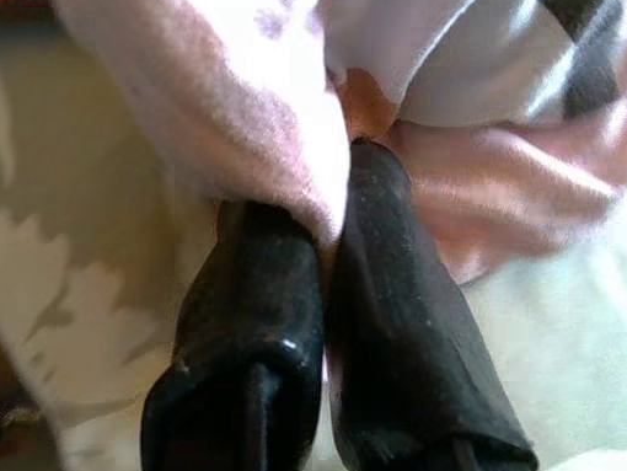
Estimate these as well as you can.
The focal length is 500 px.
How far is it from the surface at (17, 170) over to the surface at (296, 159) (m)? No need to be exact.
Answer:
The 3D distance between the surface at (17, 170) and the surface at (296, 159) comes to 0.09m.
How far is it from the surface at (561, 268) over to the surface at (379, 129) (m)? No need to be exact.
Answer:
The 3D distance between the surface at (561, 268) and the surface at (379, 129) comes to 0.06m.
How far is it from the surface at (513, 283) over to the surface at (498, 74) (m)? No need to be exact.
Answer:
The 3D distance between the surface at (513, 283) and the surface at (498, 74) comes to 0.05m.
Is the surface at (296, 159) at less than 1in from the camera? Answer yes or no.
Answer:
no
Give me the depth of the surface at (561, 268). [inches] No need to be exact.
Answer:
The surface at (561, 268) has a depth from the camera of 4in.
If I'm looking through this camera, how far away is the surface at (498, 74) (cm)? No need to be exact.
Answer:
The surface at (498, 74) lies at roughly 8cm from the camera.
